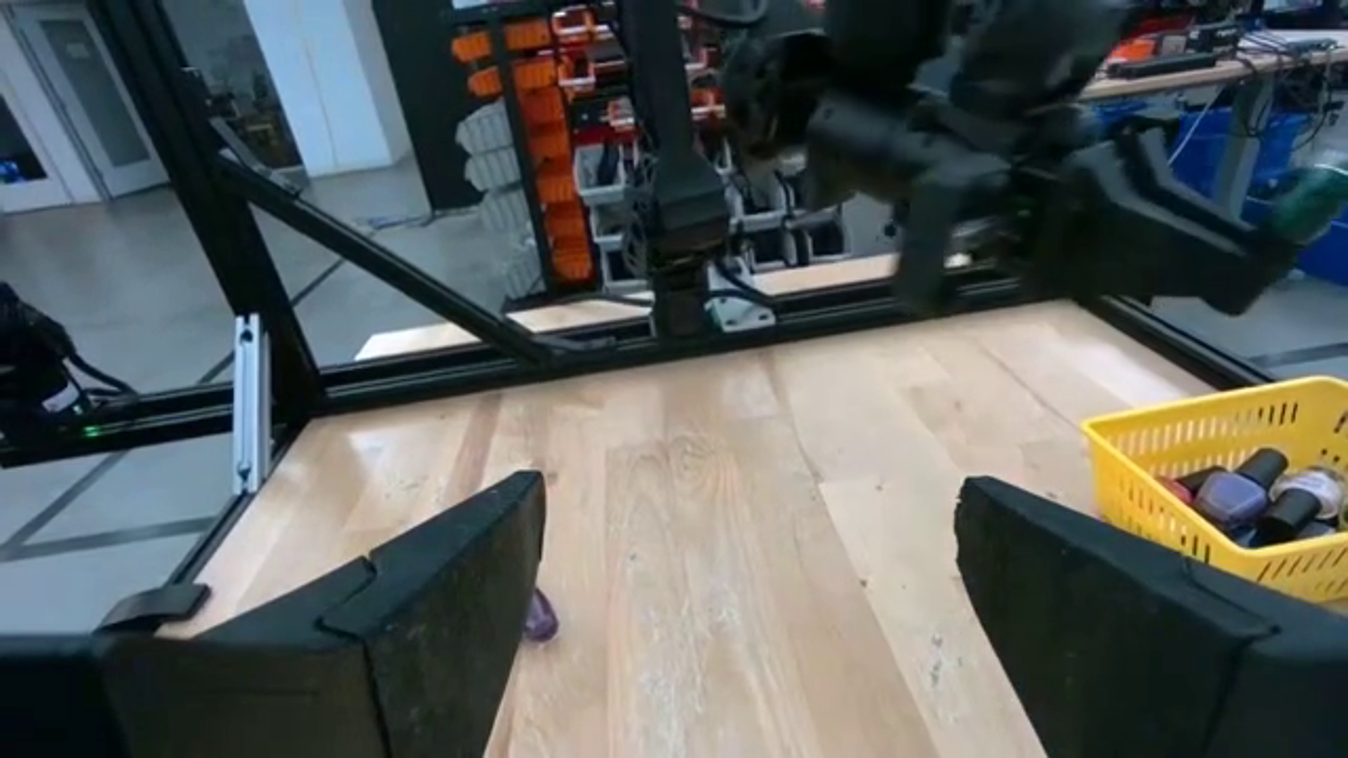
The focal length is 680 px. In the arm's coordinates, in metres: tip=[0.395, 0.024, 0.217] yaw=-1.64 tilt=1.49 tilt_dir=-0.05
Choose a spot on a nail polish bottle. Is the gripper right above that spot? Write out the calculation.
Nail polish bottle: at (1233, 495)
Where the gripper would land: below the picture
Gap right in the picture ~ 0.246 m
Gap up in the picture ~ 0.194 m
Picture right, in the arm's axes = (cos(yaw), sin(yaw)) = (cos(-1.64), sin(-1.64)) = (-0.069, -0.998)
Picture up, in the arm's axes = (-sin(yaw), cos(yaw)) = (0.998, -0.069)
Move = gap right * picture right + gap up * picture up = 0.246 * (-0.069, -0.998) + 0.194 * (0.998, -0.069) = (0.177, -0.259) m
Target = tip + move = (0.395, 0.024) + (0.177, -0.259) = (0.572, -0.235) m
Length of the move = sqrt(0.177**2 + (-0.259)**2) = 0.314 m
Lined up (within 0.02 m)? 0.314 >= 0.02, so no
